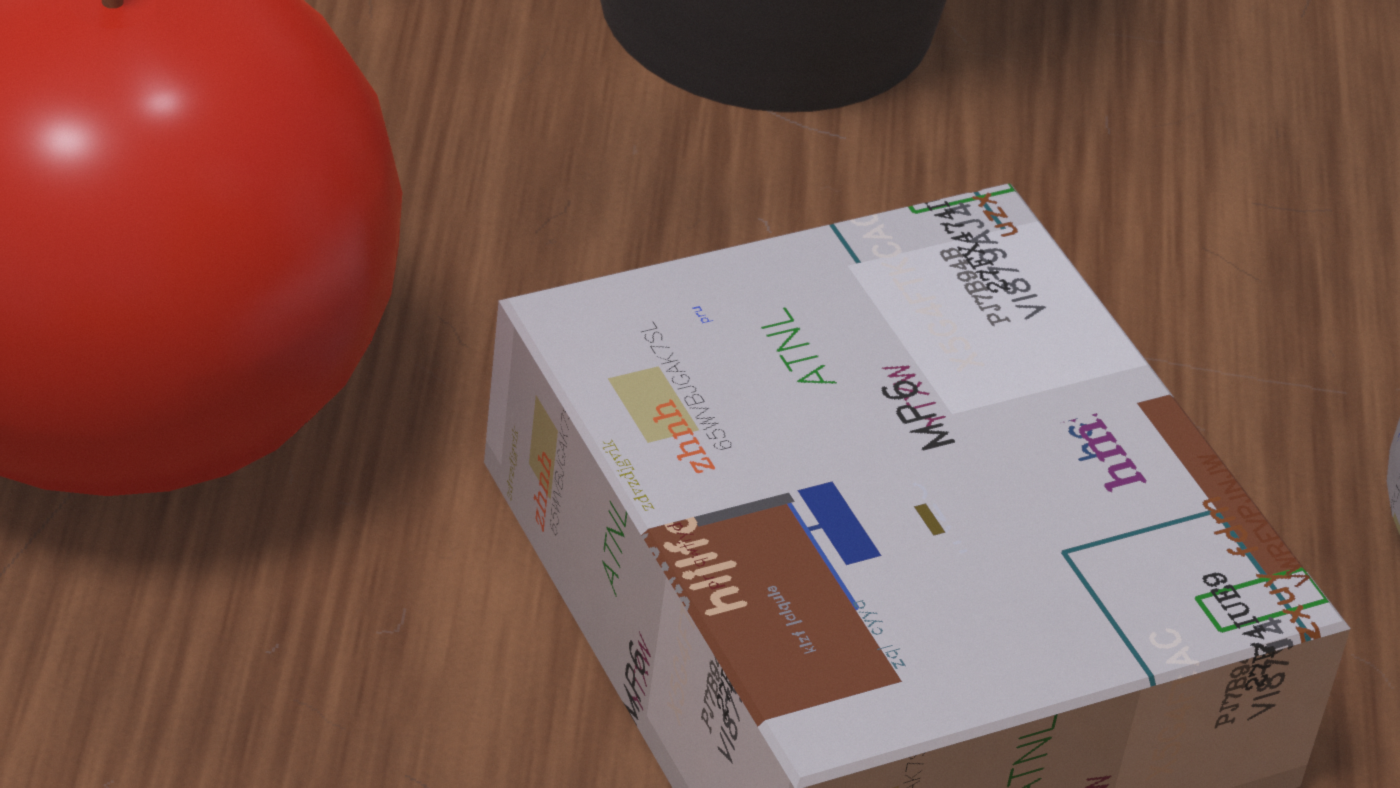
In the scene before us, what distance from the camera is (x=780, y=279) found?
0.467m

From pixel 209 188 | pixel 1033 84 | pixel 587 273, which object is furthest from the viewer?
pixel 1033 84

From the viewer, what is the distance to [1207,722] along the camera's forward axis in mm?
435

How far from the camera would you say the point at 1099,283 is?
51.8cm

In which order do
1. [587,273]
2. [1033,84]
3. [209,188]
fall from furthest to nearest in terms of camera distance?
[1033,84], [587,273], [209,188]

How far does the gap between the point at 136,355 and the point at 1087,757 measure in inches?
4.57

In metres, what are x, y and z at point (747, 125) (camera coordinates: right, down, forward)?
(0.007, -0.038, 0.535)

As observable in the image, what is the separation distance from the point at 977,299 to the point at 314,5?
0.409 feet

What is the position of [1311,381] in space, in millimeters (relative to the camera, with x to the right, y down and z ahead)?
(81, -2, 508)

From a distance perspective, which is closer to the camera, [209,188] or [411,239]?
[209,188]

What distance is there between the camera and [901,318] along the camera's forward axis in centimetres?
46.5

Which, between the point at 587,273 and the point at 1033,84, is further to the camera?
the point at 1033,84

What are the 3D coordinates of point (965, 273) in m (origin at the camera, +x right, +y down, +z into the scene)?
(0.033, -0.015, 0.472)

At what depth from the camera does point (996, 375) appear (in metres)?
0.459

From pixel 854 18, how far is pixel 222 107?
0.121m

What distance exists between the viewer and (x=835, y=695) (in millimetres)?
418

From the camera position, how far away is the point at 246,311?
0.433 m

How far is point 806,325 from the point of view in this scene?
0.462 m

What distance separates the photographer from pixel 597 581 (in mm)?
451

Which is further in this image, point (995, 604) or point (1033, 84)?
point (1033, 84)

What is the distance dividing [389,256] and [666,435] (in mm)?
40

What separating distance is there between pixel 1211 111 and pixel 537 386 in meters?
0.137

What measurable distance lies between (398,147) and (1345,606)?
0.143 m
